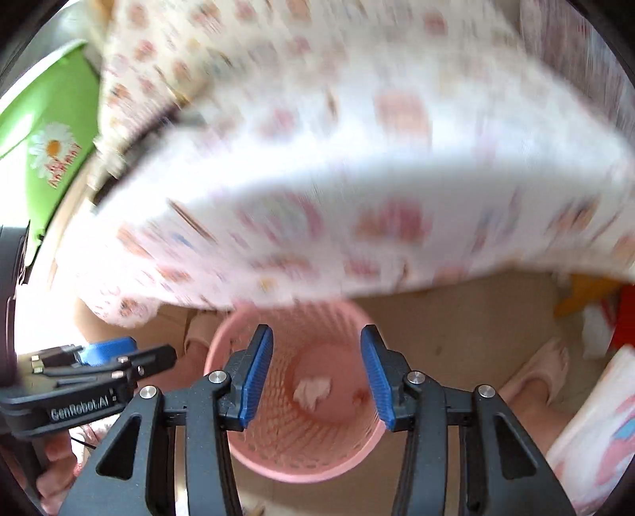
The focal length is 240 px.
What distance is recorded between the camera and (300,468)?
220mm

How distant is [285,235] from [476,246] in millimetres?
85

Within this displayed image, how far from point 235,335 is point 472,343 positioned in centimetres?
42.2

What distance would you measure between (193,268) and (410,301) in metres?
0.411

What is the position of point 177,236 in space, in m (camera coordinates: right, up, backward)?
(-0.074, 0.016, -0.113)

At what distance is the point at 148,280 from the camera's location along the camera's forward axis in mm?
182

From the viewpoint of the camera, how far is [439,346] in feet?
1.328

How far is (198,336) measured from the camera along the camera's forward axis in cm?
49.0

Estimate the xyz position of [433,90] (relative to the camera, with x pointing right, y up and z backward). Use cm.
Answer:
(6.0, 9.1, -9.1)

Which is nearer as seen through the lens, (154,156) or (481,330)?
(154,156)

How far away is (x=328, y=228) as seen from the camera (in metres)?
0.095

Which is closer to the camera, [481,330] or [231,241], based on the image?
[231,241]

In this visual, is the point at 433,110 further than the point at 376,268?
No

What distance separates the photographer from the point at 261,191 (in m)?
0.090

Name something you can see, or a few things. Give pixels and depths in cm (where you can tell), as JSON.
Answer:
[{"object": "small red scrap", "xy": [360, 395], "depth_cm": 41.0}, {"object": "crumpled white tissue", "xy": [313, 390], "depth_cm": 43.3}, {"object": "green cushion", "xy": [52, 131]}, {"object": "pink perforated waste basket", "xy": [254, 456], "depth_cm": 23.5}]

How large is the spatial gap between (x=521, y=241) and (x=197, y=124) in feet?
0.727

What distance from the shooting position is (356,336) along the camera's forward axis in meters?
0.339

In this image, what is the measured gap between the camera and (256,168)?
9.2 centimetres
